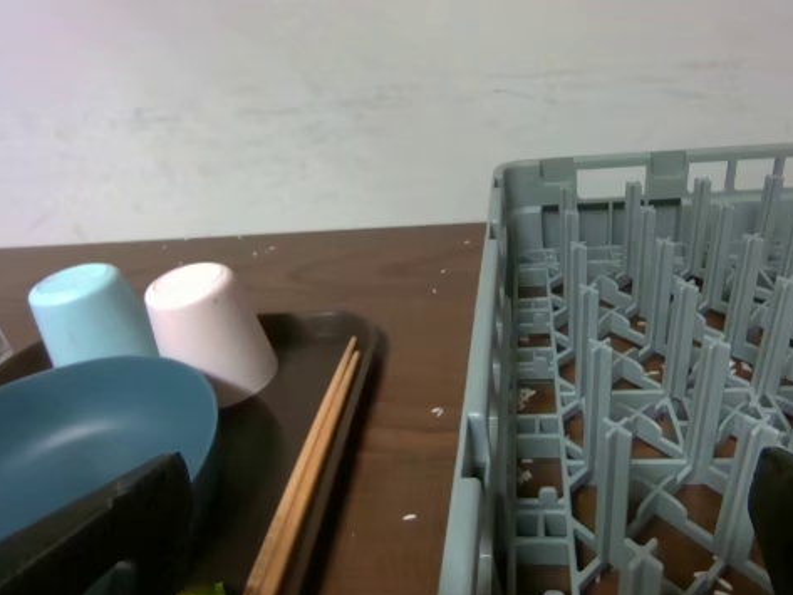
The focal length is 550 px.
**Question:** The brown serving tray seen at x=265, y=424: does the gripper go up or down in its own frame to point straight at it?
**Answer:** down

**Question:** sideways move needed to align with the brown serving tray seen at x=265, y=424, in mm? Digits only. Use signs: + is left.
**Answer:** +139

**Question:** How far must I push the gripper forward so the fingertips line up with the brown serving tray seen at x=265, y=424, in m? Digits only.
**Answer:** 0.218

